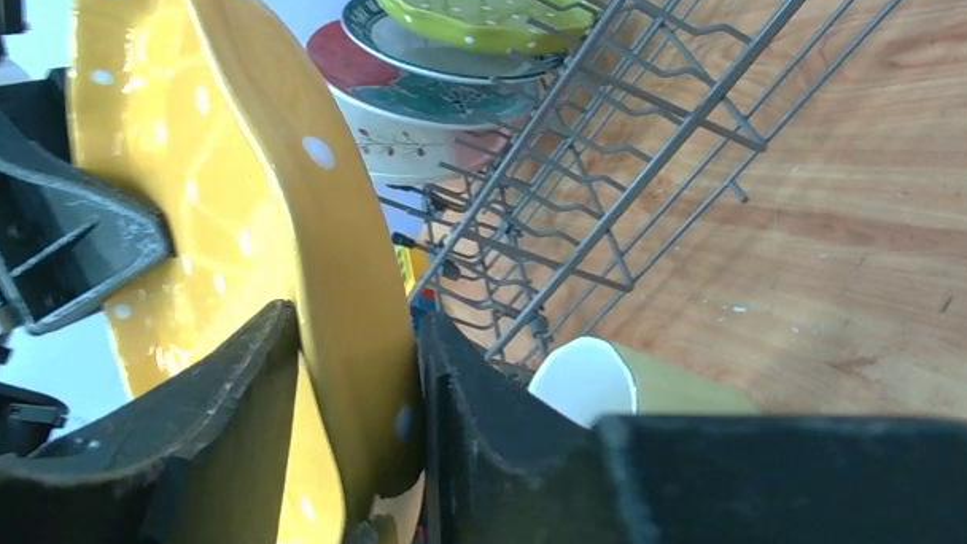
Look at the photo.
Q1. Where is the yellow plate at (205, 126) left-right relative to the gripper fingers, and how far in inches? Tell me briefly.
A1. From here, 1.8 inches to the left.

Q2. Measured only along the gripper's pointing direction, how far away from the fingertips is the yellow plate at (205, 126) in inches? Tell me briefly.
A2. Roughly 2.6 inches.

